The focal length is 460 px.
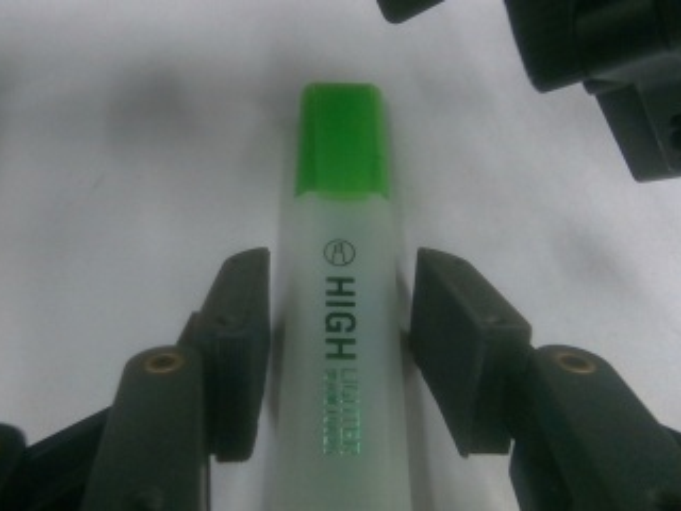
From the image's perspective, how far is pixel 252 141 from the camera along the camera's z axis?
0.464ft

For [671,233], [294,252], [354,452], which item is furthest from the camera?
[671,233]

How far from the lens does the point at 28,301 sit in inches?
4.43

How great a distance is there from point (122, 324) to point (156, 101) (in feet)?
0.253

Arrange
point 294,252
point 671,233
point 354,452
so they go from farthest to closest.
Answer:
point 671,233 > point 294,252 > point 354,452

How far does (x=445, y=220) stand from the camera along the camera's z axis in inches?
5.21

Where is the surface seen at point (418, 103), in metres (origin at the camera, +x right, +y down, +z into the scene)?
(0.025, -0.050, 0.153)

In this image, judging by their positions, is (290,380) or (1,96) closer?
(290,380)

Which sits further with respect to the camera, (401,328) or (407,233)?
(407,233)

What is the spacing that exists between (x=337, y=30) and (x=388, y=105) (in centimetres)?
4.0

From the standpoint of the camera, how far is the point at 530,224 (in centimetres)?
13.3

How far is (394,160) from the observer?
14.1 cm

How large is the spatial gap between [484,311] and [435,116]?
0.094 meters

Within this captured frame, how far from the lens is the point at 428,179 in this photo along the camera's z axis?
0.139 meters

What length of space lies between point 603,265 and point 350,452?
3.40 inches

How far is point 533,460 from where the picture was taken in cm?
6.5

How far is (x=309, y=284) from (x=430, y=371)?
0.033 metres

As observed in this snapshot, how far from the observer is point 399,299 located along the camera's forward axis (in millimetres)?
113

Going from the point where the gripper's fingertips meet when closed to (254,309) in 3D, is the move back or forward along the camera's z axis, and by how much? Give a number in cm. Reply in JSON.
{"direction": "back", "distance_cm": 3.8}

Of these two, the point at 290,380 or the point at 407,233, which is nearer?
the point at 290,380

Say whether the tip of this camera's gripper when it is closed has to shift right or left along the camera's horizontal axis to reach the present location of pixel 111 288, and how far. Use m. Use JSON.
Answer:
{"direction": "left", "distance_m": 0.059}

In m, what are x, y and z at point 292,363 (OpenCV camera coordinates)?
(-0.010, 0.023, 0.098)

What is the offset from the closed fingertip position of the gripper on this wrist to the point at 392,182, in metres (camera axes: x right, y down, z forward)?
(0.016, -0.028, 0.025)

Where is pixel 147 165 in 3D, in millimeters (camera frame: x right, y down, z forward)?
(-58, -27, 135)

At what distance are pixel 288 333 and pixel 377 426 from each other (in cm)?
2.7

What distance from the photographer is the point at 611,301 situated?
0.407ft

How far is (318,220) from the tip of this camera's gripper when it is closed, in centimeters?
1.6
